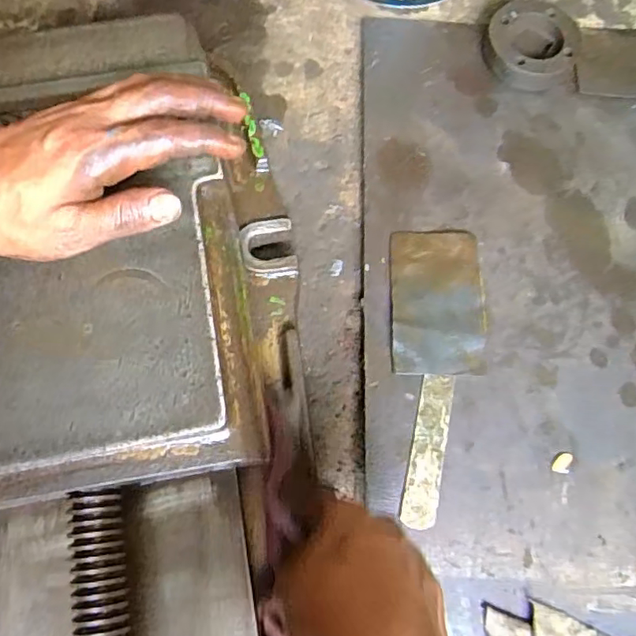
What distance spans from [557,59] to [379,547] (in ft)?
1.43

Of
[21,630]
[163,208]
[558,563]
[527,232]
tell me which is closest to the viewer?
[163,208]

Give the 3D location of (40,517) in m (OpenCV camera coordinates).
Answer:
(-0.161, 0.115, 0.331)

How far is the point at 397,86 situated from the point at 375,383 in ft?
0.88

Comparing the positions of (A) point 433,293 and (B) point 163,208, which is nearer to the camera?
(B) point 163,208

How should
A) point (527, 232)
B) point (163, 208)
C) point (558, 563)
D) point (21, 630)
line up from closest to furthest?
point (163, 208)
point (21, 630)
point (558, 563)
point (527, 232)

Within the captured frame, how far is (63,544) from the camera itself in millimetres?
328

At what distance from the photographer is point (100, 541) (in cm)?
32.9

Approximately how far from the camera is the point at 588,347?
17.39 inches

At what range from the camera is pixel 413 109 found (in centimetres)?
49.5

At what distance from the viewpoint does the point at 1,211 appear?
0.901 feet

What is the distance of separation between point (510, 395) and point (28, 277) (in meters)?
0.33

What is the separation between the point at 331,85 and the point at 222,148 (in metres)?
0.27

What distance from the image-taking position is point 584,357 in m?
0.44

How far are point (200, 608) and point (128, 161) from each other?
0.807ft

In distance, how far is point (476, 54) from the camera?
1.690 feet

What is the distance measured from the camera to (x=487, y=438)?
0.41m

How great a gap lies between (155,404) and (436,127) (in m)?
0.34

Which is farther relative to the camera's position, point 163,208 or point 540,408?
point 540,408

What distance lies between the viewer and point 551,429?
16.55 inches

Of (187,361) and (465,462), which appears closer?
(187,361)

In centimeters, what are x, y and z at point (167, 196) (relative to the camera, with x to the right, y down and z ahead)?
(-7.5, -6.0, 28.5)

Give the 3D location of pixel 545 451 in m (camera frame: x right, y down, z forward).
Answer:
(0.166, 0.097, 0.416)
